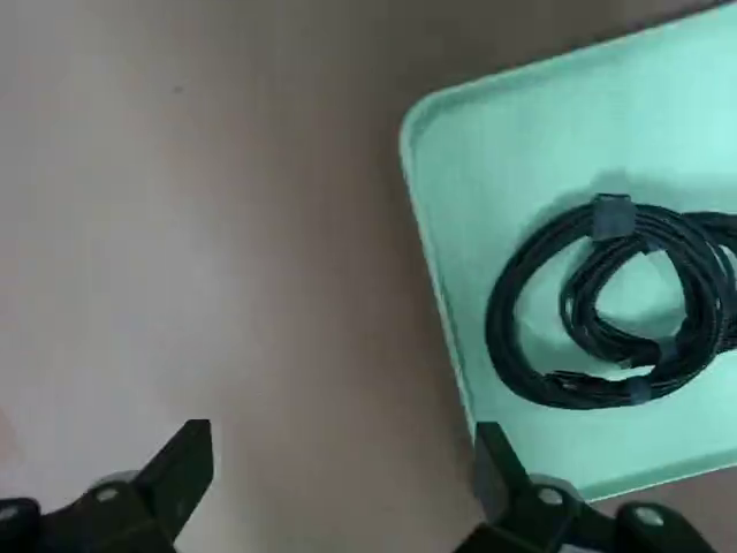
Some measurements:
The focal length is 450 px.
1. How far is the deep green plastic tray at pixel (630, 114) from the end effector fingertips, in cm?
30.0
